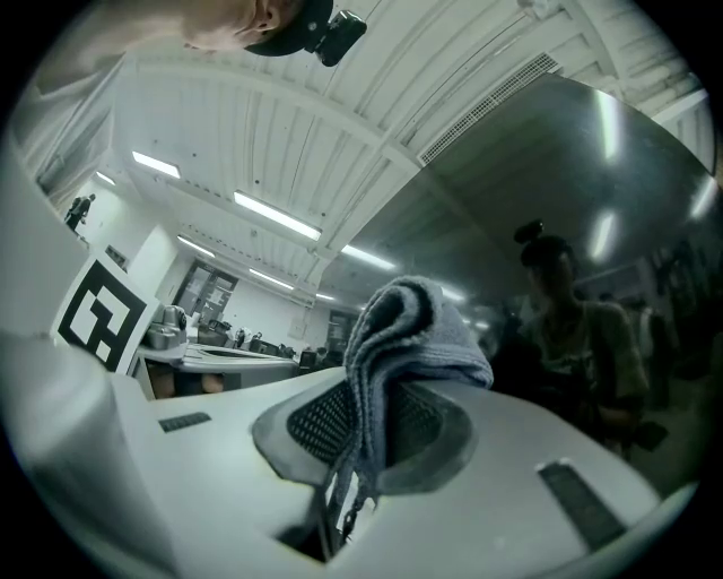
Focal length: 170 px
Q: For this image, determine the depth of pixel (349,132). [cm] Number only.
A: 112.0
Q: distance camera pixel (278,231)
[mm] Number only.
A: 2573
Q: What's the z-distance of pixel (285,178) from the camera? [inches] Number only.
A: 69.9
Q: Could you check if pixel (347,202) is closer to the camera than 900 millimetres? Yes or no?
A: No.
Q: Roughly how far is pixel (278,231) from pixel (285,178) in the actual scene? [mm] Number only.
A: 1014
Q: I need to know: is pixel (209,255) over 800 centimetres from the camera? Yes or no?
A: No.
